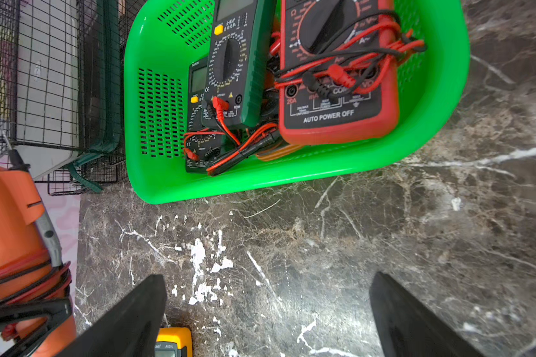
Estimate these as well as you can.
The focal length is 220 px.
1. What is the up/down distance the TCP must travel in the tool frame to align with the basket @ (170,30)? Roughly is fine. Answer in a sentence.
Measured in the wrist cam image, the basket @ (170,30)'s vertical distance from the end effector's aim line is 0.11 m up.
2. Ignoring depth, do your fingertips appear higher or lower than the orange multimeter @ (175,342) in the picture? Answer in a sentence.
In the picture, the fingertips appear higher than the orange multimeter @ (175,342).
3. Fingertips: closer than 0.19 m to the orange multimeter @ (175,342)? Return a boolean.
false
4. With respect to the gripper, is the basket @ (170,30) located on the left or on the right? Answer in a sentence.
Aligning the TCP with the basket @ (170,30) requires a shift to the left.
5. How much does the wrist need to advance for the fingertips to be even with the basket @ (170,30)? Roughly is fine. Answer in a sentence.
Projected onto the approach axis, the distance from the fingertips to the basket @ (170,30) comes to 0.32 m.
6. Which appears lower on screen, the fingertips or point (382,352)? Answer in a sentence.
In the image, point (382,352) appears lower than the fingertips.
